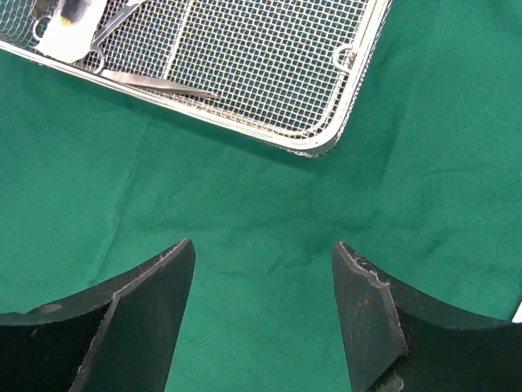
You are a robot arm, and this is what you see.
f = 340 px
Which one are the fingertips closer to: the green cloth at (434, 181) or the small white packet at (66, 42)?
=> the green cloth
